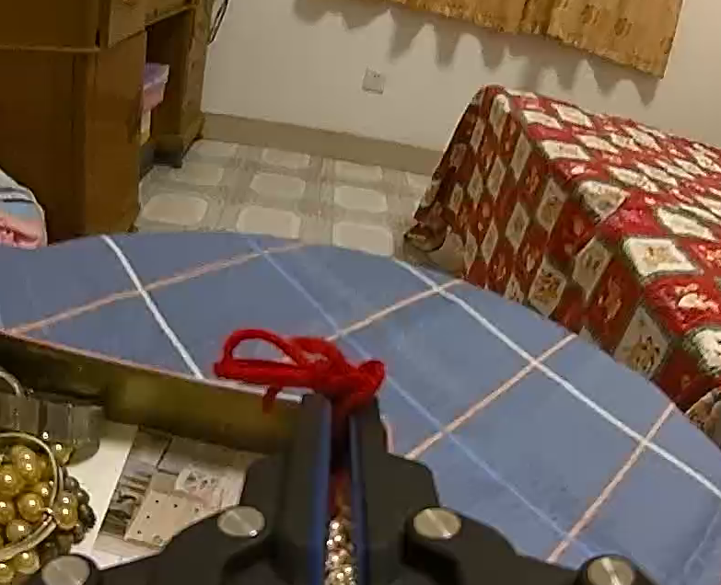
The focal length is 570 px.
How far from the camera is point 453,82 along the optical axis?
84.61 inches

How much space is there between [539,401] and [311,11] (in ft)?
6.633

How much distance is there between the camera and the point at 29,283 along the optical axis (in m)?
0.309

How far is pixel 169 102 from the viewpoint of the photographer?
179.0 cm

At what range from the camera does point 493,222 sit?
44.33 inches

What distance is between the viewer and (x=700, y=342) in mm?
466

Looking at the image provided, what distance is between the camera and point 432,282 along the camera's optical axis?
0.406 metres

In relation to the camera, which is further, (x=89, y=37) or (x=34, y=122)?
(x=34, y=122)

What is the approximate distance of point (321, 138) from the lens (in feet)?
7.389

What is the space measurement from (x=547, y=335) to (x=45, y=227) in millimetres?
1060

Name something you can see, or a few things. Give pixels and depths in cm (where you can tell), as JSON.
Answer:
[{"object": "watch", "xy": [37, 406], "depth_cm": 21.3}, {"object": "red cord", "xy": [302, 365]}]

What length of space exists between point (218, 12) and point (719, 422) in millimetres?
2088

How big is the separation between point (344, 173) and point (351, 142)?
0.173 meters

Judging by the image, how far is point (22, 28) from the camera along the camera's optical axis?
2.889 feet

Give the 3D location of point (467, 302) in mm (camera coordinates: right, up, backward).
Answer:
(76, -7, -395)

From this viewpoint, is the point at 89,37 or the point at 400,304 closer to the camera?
the point at 400,304

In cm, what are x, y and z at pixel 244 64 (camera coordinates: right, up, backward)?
(-45.6, 90.3, -208.1)

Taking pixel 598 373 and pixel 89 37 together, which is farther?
pixel 89 37
